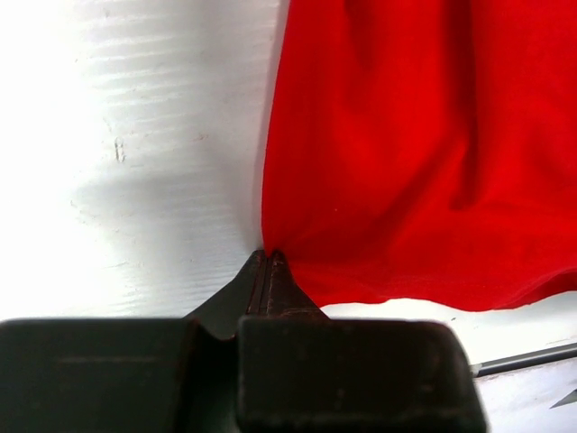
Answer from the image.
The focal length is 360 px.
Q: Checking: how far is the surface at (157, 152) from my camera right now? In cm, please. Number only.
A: 11.3
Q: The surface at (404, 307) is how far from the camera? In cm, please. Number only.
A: 19.5
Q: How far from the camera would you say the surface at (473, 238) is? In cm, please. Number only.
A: 15.7
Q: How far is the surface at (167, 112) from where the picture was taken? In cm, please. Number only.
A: 10.5
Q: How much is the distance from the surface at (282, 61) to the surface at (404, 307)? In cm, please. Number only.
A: 14.9
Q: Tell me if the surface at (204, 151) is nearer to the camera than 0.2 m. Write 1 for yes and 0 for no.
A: 1
